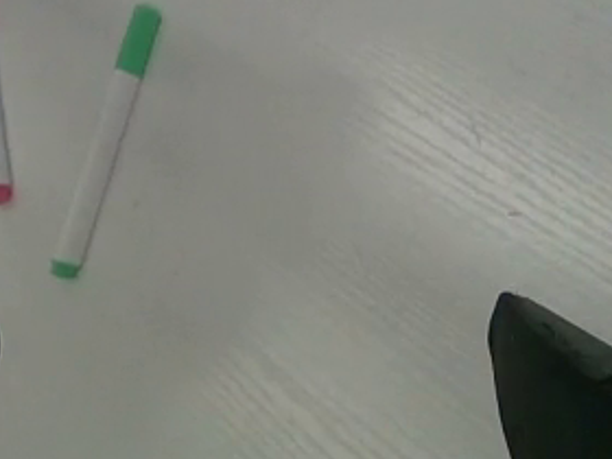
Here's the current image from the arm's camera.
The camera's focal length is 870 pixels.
Query: Which sits further from the lens, pixel 505,71 or pixel 134,197? Tell me briefly.
Result: Pixel 134,197 is deeper.
Query: In this picture, how far from the camera is pixel 221,420? Tell me briefly.
Result: 32.7 centimeters or so.
Query: Need depth of pixel 416,381 from the camera. Tell me briefly.
Result: The camera is 29.7 centimeters from pixel 416,381.
Query: Distance of pixel 599,261 from the lens? Tell me briefly.
Result: It's about 27.8 centimeters away.
Query: In this picture, how far from the camera is pixel 186,368? Tell me briefly.
Result: Pixel 186,368 sits about 33.7 centimeters away.
Query: Give the depth of pixel 366,210 relative to the camera. Tell me briefly.
Result: 31.6 centimeters.
Query: Could you tell me how far apart pixel 416,381 and pixel 599,261 really are? Tell me briefly.
Result: Close to 7.2 centimeters.
